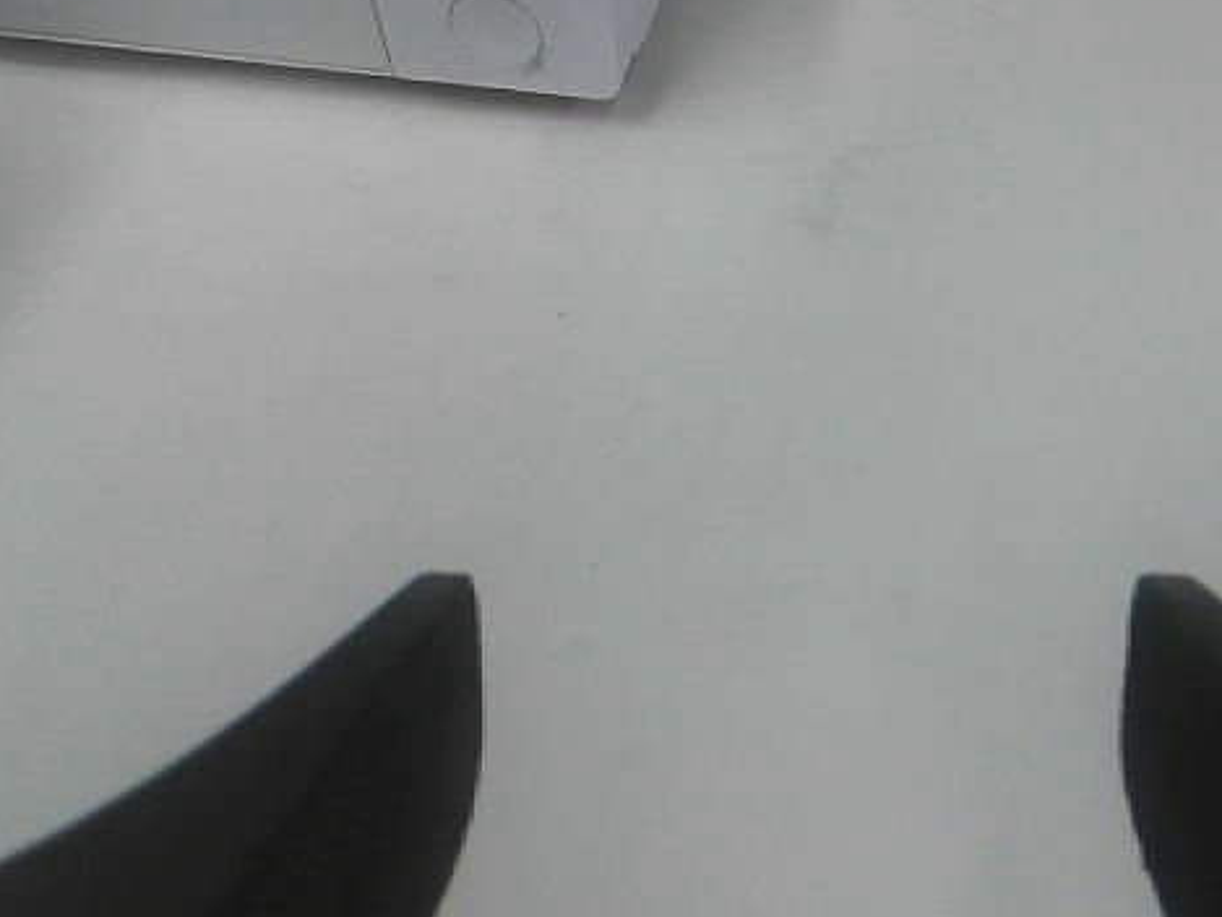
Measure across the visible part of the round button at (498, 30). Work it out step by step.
Physical size ≈ 3.5 cm
Edge pixels: (450, 23), (540, 36)
Apparent size = sqrt((540 - 450)^2 + (36 - 23)^2) = 91 px
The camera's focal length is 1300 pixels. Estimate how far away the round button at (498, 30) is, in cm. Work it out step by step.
Distance from the camera = focal length * physical size / apparent size = 1300 * 3.5 / 91 = 50.0 cm
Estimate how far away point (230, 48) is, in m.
0.53
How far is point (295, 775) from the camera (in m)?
0.08
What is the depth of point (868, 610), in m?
0.39
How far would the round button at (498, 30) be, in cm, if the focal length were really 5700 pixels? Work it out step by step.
Distance from the camera = focal length * physical size / apparent size = 5700 * 3.5 / 91 = 219.2 cm
